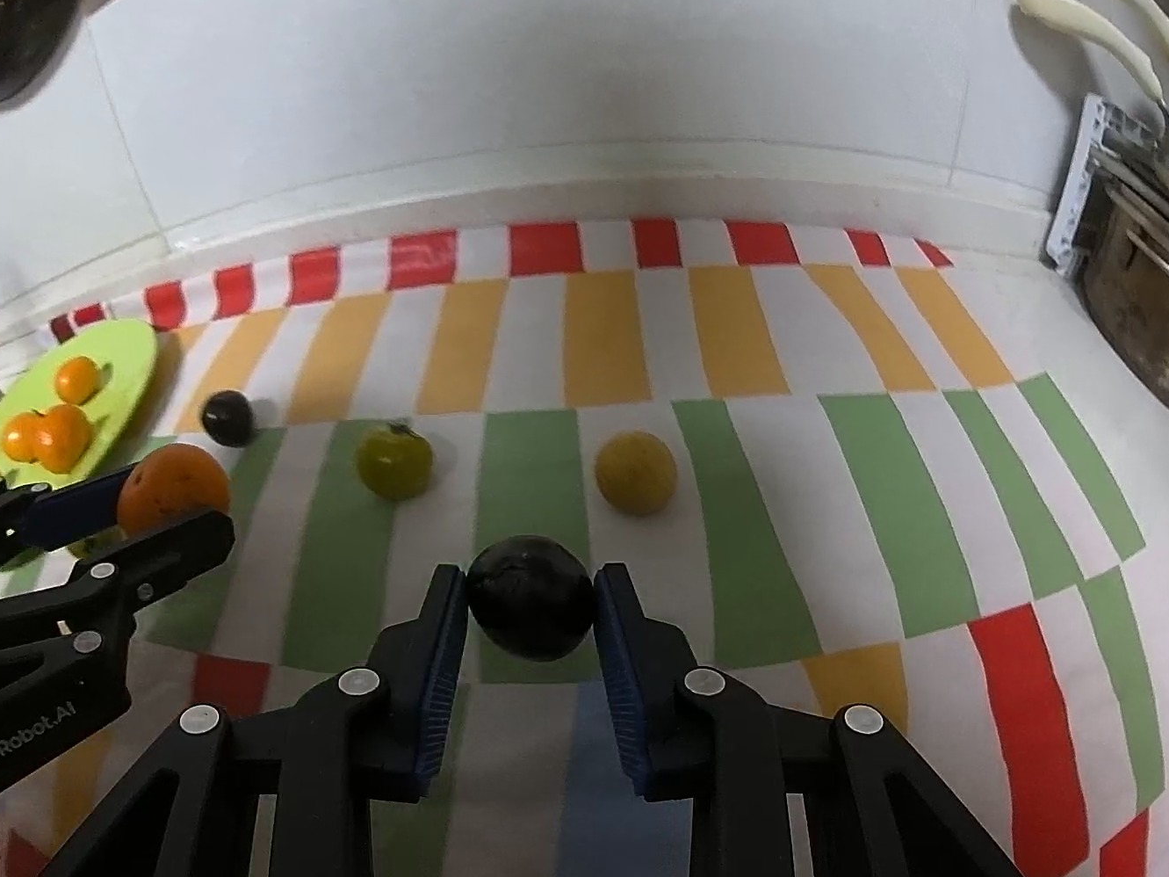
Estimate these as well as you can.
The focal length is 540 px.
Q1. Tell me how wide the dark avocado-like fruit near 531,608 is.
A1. Somewhere near 1.2 in.

